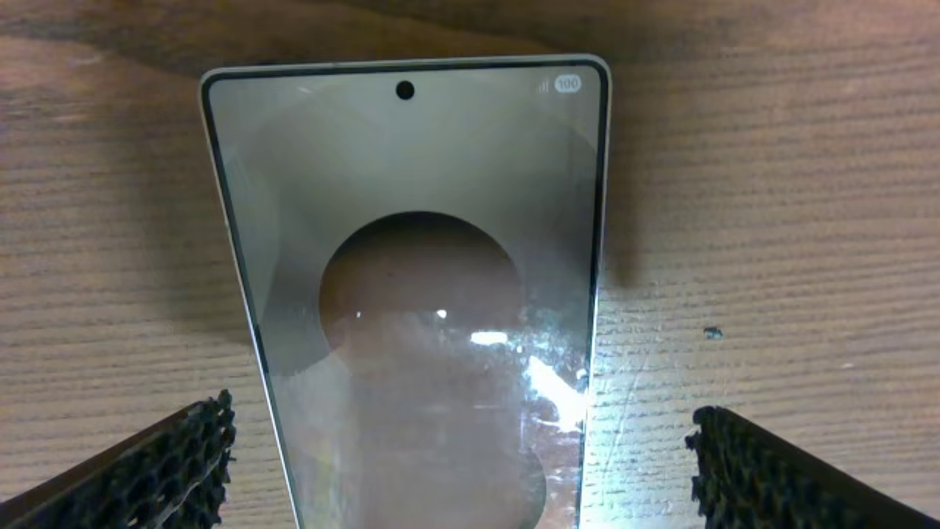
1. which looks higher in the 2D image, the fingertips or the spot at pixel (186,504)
The fingertips
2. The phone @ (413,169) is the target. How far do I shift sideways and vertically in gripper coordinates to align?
0.011 meters left, then 0.047 meters up
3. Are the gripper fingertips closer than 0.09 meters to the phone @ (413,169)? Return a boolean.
True
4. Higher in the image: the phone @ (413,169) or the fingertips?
The phone @ (413,169)
